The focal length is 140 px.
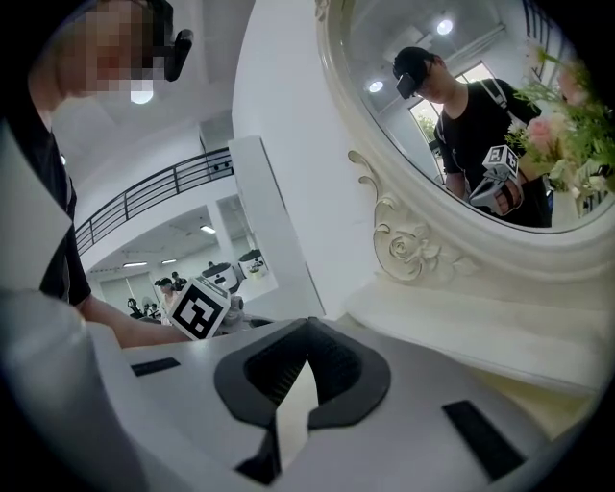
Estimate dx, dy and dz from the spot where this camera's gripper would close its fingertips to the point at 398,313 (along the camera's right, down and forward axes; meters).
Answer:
(0.165, 0.064, 0.112)

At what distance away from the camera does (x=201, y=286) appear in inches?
5.97

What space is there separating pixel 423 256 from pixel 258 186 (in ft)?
3.26

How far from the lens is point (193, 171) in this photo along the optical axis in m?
2.48

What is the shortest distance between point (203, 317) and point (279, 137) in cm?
83.2

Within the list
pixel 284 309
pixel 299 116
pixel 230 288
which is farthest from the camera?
pixel 230 288

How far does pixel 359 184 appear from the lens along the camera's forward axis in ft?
1.11

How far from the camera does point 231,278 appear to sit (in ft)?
6.61

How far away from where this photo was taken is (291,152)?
0.60 metres

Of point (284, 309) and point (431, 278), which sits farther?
point (284, 309)

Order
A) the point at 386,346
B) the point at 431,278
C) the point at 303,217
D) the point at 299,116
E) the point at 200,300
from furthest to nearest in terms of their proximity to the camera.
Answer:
the point at 303,217
the point at 299,116
the point at 431,278
the point at 200,300
the point at 386,346

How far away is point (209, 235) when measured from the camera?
3.92m

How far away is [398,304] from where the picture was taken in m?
0.24

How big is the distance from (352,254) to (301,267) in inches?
22.42

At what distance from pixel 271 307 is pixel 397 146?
1.05 meters

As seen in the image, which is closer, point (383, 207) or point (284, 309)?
point (383, 207)

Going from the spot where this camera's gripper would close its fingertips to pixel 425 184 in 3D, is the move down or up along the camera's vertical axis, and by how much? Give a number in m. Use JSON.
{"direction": "up", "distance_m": 0.151}

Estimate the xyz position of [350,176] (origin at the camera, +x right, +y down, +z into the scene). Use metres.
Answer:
(0.111, -0.189, 0.355)

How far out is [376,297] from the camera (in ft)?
0.97

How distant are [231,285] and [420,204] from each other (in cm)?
231.3

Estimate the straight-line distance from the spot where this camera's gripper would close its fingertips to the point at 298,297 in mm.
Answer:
954

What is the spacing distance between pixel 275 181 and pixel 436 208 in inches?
38.96

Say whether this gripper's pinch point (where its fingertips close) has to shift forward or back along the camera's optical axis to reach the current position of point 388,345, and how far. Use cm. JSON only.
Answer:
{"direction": "back", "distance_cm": 4.1}

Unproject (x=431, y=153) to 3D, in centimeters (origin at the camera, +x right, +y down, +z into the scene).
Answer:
(20.1, -15.3, 16.9)

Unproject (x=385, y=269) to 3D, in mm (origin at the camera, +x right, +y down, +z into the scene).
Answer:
(182, 52, 317)

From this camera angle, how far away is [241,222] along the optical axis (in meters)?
3.90

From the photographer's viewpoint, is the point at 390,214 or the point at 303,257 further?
the point at 303,257
